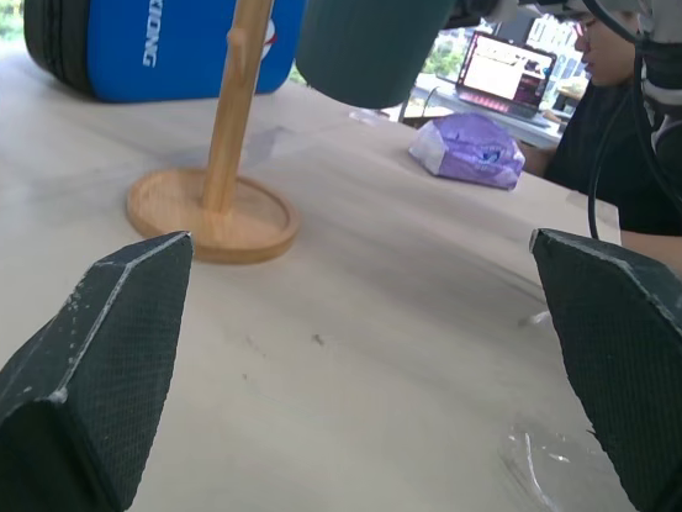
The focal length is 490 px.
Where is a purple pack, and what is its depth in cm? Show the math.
Location: (468, 151)
Opposite edges: (414, 137), (524, 159)
Apparent span = √((524 - 414)² + (159 - 137)²) = 112 px
Actual span ≈ 13.6 cm
Distance from the camera = focal length · actual span / apparent span = 490 · 13.6 / 112 = 59.5 cm
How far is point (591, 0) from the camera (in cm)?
28.6
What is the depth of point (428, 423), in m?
0.224
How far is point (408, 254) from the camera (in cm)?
37.6
